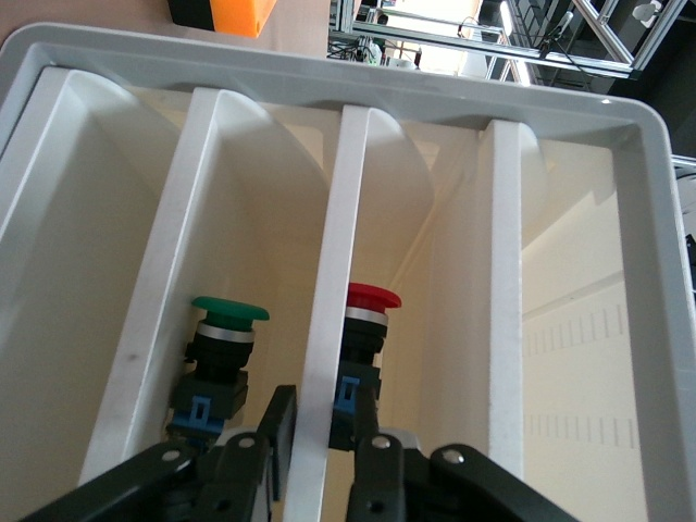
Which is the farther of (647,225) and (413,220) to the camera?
(413,220)

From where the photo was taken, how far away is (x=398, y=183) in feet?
0.789

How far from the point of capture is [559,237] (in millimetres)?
247

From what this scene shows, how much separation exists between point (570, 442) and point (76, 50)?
0.963 ft

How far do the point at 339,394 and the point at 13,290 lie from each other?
0.144 m

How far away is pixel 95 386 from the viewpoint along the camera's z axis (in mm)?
229

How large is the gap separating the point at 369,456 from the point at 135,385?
88mm

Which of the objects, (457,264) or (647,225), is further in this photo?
(457,264)

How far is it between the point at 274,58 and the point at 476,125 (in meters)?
0.097

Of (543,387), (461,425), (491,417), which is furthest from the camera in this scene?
(543,387)

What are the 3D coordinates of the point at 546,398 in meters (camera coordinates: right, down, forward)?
(0.110, 0.075, 0.237)

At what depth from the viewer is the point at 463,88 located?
0.607ft

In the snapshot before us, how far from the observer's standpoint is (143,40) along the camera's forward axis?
0.182m

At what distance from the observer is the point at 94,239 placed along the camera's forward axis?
217 millimetres

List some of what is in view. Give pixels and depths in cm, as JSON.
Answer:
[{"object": "button", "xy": [364, 352], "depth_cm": 21.0}]

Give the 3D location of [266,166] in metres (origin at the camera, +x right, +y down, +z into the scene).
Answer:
(-0.047, -0.055, 0.235)

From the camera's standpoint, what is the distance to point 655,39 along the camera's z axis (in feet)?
5.220

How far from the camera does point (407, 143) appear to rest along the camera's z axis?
0.681 ft
